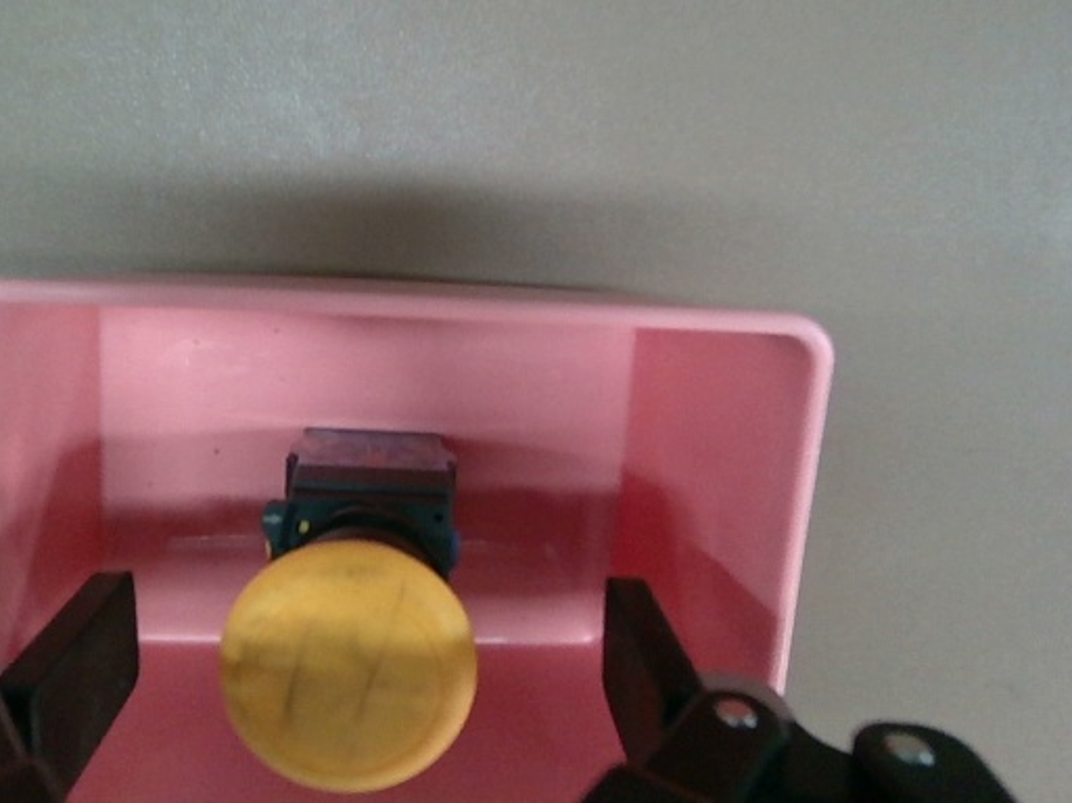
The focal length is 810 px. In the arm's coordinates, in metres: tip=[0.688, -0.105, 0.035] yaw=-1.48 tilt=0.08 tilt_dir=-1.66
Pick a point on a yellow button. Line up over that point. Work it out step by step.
Yellow button: pixel (350, 672)
Spot straight below the gripper: (378, 598)
Gap right in the picture ~ -0.006 m
Gap up in the picture ~ 0.013 m (measured in the arm's xy plane; from this camera angle, the point appears below the landing spot)
Picture right, in the arm's axes = (cos(yaw), sin(yaw)) = (cos(-1.48), sin(-1.48)) = (0.091, -0.996)
Picture up, in the arm's axes = (-sin(yaw), cos(yaw)) = (0.996, 0.091)
Move = gap right * picture right + gap up * picture up = -0.006 * (0.091, -0.996) + 0.013 * (0.996, 0.091) = (0.012, 0.007) m
Goal = tip + move = (0.688, -0.105) + (0.012, 0.007) = (0.700, -0.098) m
Length of the move = sqrt(0.012**2 + 0.007**2) = 0.014 m
Lined up to begin with (within 0.02 m)? 0.014 < 0.02, so yes
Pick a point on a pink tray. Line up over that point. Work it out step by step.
Pink tray: pixel (364, 333)
Spot straight below the gripper: (378, 598)
Gap right in the picture ~ -0.002 m
Gap up in the picture ~ 0.049 m
Picture right, in the arm's axes = (cos(yaw), sin(yaw)) = (cos(-1.48), sin(-1.48)) = (0.091, -0.996)
Picture up, in the arm's axes = (-sin(yaw), cos(yaw)) = (0.996, 0.091)
Move = gap right * picture right + gap up * picture up = -0.002 * (0.091, -0.996) + 0.049 * (0.996, 0.091) = (0.049, 0.006) m
Goal = tip + move = (0.688, -0.105) + (0.049, 0.006) = (0.737, -0.099) m
Length of the move = sqrt(0.049**2 + 0.006**2) = 0.049 m
Lined up to begin with (within 0.02 m)? 0.049 >= 0.02, so no
